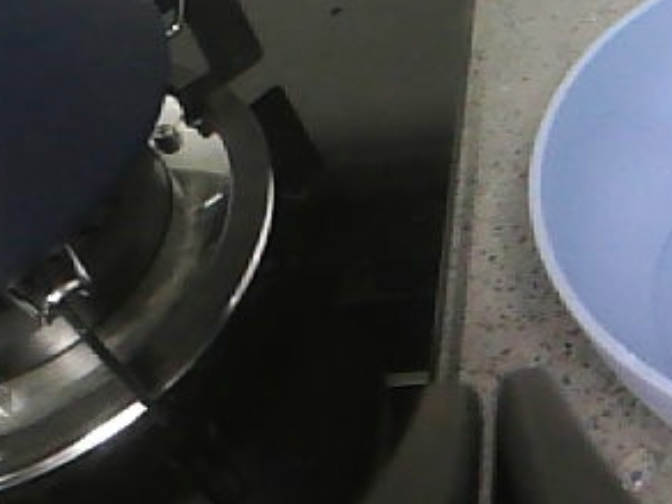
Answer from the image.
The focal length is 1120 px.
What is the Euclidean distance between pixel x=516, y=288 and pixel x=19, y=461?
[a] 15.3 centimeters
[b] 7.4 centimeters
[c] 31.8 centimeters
a
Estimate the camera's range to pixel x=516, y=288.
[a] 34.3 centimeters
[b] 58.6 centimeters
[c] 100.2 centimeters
a
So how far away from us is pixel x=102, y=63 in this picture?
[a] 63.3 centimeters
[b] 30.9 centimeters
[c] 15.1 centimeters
b
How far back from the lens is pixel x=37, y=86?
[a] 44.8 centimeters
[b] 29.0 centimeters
b
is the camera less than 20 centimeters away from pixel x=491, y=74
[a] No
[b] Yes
a
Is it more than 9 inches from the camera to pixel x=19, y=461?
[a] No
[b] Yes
b
